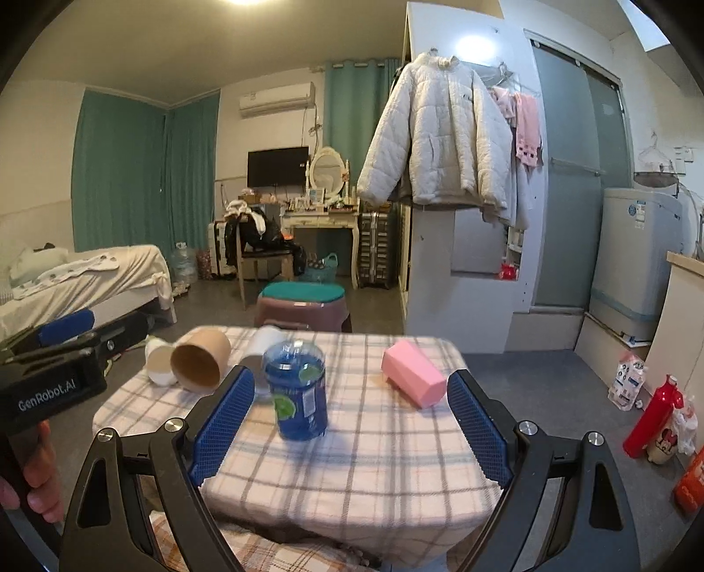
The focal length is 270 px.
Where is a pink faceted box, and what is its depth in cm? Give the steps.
Location: (407, 366)
Opposite edges: (399, 388), (428, 359)
Span in the image = √((428 − 399)² + (388 − 359)²) = 41 px
True span ≈ 5.8 cm
Depth = focal length × true span ÷ span in the image = 270 × 5.8 ÷ 41 = 38.2 cm
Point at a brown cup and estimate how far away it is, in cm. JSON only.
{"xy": [199, 360], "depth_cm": 41.5}
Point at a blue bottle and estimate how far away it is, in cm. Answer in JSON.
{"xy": [294, 364], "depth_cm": 27.4}
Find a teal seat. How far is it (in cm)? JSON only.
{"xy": [313, 292], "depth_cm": 98.2}
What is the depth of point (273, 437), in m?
0.295
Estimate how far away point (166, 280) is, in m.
1.576
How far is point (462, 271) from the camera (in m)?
1.380
